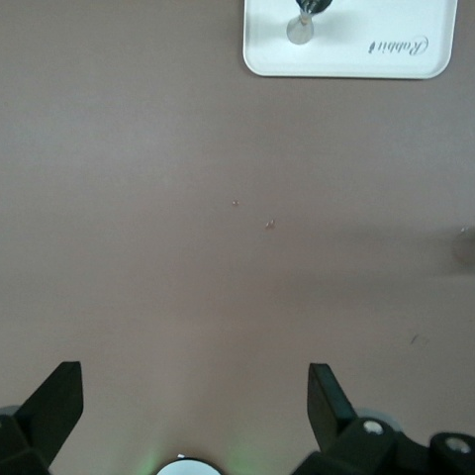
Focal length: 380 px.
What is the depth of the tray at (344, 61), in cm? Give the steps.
Physical size ≈ 31.2 cm
Opposite edges: (242, 39), (452, 39)
Size in the image = 452 - 242 = 210 px
Distance from the camera = focal length * physical size / size in the image = 380 * 31.2 / 210 = 56.5 cm
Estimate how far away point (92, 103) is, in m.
0.609
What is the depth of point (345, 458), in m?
0.089
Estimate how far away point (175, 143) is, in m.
0.614
